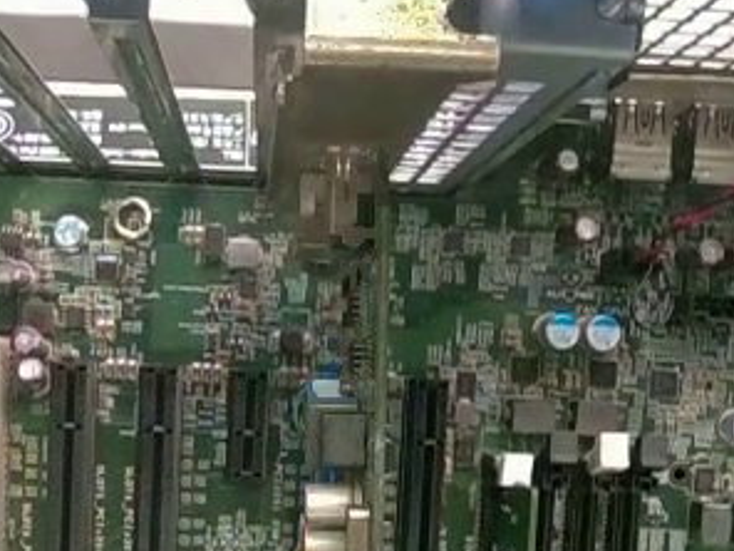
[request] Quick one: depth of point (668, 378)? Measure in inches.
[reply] 9.4 inches
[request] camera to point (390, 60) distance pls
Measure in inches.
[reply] 4.9 inches
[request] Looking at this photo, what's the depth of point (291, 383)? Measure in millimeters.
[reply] 228 millimeters
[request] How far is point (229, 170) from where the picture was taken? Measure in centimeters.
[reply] 22.5 centimeters
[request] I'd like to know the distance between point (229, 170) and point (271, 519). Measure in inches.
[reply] 3.2 inches
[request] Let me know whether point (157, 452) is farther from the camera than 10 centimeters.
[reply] yes
